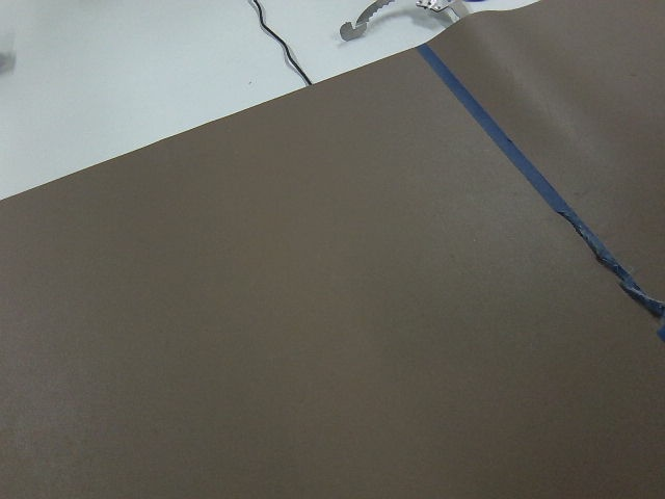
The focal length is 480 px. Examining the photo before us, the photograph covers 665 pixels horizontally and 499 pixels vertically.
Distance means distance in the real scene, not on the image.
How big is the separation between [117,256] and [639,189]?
0.355 meters

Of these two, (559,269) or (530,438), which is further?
(559,269)

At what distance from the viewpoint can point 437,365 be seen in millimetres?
272

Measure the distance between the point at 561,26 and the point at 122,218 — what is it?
391 millimetres

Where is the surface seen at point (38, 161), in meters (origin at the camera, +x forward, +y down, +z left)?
(0.554, -0.104, 0.338)

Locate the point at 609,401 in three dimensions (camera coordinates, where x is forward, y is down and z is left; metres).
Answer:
(0.250, 0.078, -0.143)

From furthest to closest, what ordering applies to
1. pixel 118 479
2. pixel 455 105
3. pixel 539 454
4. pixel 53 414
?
pixel 455 105 > pixel 53 414 > pixel 118 479 > pixel 539 454

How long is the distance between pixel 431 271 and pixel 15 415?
0.268 metres

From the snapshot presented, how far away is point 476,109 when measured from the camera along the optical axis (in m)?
0.369

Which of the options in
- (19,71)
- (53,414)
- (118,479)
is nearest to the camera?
(118,479)

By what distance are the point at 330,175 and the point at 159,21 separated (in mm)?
482

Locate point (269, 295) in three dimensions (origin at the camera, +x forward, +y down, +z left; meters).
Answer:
(0.310, 0.028, 0.041)

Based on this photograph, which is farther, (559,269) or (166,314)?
(166,314)

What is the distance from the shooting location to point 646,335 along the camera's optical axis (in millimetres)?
265

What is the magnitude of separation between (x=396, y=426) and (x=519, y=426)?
0.206 feet

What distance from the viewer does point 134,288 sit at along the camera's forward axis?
12.84 inches

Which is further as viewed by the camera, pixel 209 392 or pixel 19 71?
pixel 19 71

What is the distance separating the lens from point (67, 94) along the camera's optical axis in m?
0.614

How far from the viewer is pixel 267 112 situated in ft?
1.312

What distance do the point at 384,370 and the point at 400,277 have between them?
6.1 centimetres

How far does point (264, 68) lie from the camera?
0.592 m

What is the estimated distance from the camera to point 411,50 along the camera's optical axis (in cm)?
41.7

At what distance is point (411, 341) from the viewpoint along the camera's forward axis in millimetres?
281
